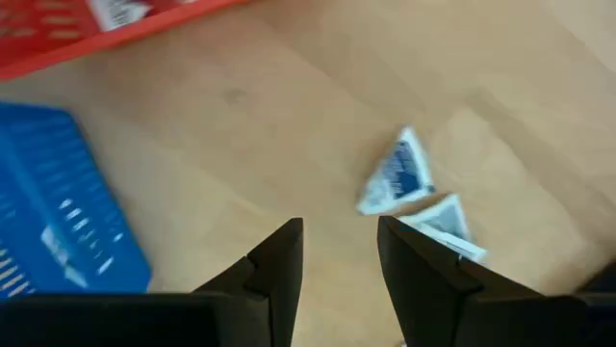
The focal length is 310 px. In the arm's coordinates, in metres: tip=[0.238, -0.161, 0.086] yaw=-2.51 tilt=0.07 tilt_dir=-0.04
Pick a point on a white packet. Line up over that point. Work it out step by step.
White packet: at (398, 184)
Going straight down, the gripper lands at: (333, 160)
Offset right in the picture ≈ 0.041 m
Offset up in the picture ≈ -0.014 m
Picture right, in the arm's axes = (cos(yaw), sin(yaw)) = (cos(-2.51), sin(-2.51)) = (-0.807, -0.590)
Picture up, in the arm's axes = (-sin(yaw), cos(yaw)) = (0.590, -0.807)
Move = offset right * picture right + offset up * picture up = 0.041 * (-0.807, -0.590) + (-0.014) * (0.590, -0.807) = (-0.041, -0.013) m
Goal = tip + move = (0.238, -0.161) + (-0.041, -0.013) = (0.197, -0.174) m
Distance to move = sqrt((-0.041)^2 + (-0.013)^2) = 0.043 m
Lined up already (within 0.02 m)? 0.043 >= 0.02, so no
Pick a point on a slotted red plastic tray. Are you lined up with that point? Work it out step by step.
Slotted red plastic tray: at (52, 33)
Going straight down, the gripper lands at: (333, 160)
Offset right in the picture ≈ -0.143 m
Offset up in the picture ≈ 0.071 m
Picture right, in the arm's axes = (cos(yaw), sin(yaw)) = (cos(-2.51), sin(-2.51)) = (-0.807, -0.590)
Picture up, in the arm's axes = (-sin(yaw), cos(yaw)) = (0.590, -0.807)
Move = offset right * picture right + offset up * picture up = -0.143 * (-0.807, -0.590) + 0.071 * (0.590, -0.807) = (0.157, 0.027) m
Goal = tip + move = (0.238, -0.161) + (0.157, 0.027) = (0.395, -0.134) m
Distance to move = sqrt(0.157^2 + 0.027^2) = 0.159 m
Lined up (within 0.02 m)? 0.159 >= 0.02, so no
